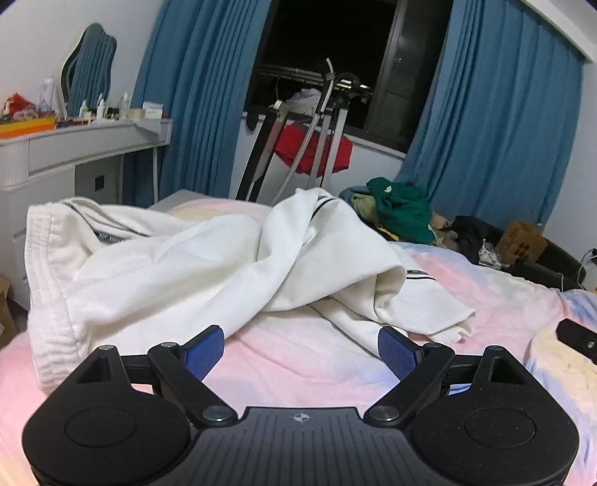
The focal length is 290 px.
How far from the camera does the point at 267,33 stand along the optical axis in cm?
163.7

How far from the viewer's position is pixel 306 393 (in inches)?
10.99

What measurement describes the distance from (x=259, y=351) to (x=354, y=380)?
120mm

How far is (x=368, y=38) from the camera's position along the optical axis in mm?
1596

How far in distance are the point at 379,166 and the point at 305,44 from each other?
107.1 centimetres

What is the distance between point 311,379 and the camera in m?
0.298

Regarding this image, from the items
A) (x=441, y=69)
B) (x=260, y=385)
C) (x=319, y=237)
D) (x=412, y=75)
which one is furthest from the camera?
(x=412, y=75)

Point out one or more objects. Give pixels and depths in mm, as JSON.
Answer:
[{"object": "pink bedsheet", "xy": [318, 362], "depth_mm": 324}, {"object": "white garment", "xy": [230, 259], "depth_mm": 369}]

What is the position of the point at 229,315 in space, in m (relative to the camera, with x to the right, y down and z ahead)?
(-0.081, 0.084, 0.319)

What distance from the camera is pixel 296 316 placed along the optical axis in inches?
15.59

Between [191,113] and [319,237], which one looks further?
[191,113]

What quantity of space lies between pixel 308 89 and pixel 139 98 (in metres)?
1.349

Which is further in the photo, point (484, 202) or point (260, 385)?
point (484, 202)

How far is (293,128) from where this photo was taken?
1.373m

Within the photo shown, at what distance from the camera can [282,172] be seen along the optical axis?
169.7 centimetres

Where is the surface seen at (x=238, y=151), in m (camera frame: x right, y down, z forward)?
(-0.408, -0.622, 1.850)

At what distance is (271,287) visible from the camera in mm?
355

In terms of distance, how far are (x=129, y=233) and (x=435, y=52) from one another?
2121 millimetres
